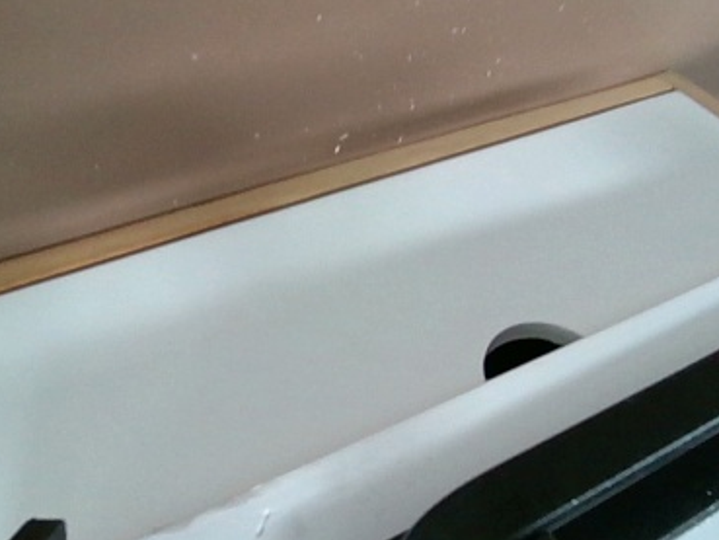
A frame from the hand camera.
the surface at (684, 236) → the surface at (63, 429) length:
222 millimetres
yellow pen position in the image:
not in frame
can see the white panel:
yes
